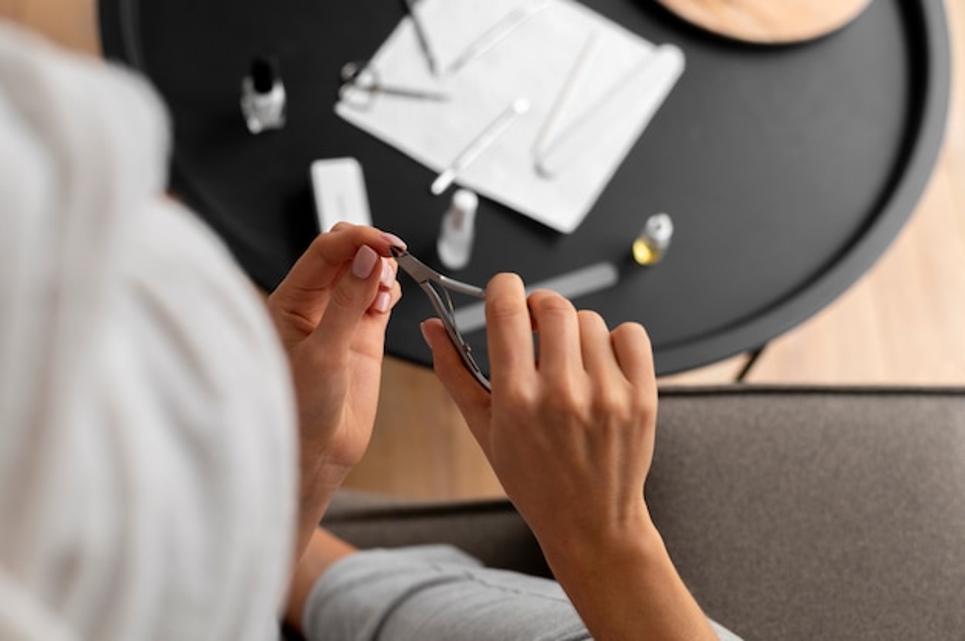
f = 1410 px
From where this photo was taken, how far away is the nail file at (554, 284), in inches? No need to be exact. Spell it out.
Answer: Forty-three inches
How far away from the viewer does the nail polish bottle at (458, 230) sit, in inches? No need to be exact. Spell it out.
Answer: Forty-two inches
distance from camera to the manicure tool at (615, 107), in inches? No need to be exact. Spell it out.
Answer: Forty-six inches
